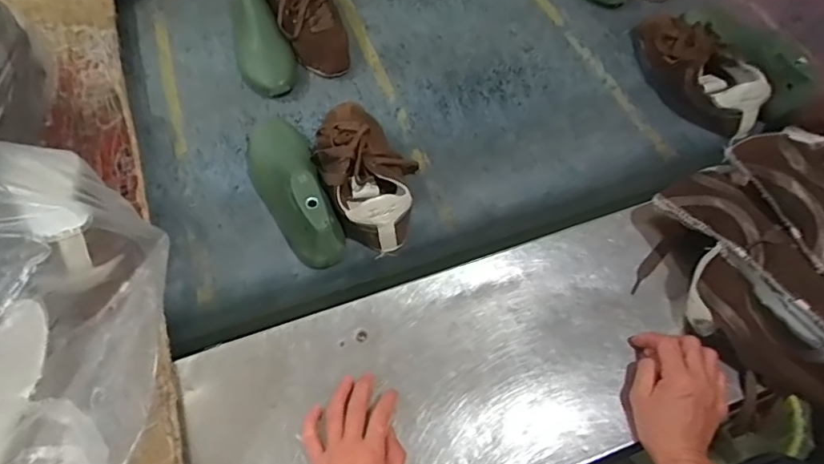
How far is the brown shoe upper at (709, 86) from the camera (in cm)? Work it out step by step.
Edge pixels: (632, 29), (756, 124)
Real size ≈ 22.9 cm
Size in pixels = √((756 − 632)² + (124 − 29)²) = 156 px
Focal length ≈ 530 px
Distance from the camera = focal length × real size ÷ size in pixels = 530 × 22.9 ÷ 156 = 77.8 cm
